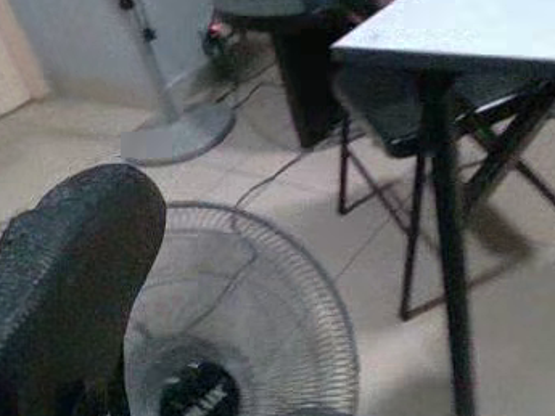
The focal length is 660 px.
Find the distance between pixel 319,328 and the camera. Pixel 319,328 is at a depth of 0.805 meters.
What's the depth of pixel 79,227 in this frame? From where the picture was taken, pixel 79,227 is about 0.077 meters away.
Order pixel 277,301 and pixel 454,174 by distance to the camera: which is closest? Measured from the camera, the closer of pixel 277,301 and pixel 454,174 is pixel 454,174.
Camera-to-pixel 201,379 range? From the viewpoint of this photo, pixel 201,379 is 0.746 meters away.
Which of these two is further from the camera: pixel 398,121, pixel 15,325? Checking pixel 398,121 against pixel 15,325, the farther from the camera turns out to be pixel 398,121.
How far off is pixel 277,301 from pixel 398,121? As the crow flies, pixel 398,121 to pixel 277,301 is 0.272 meters.
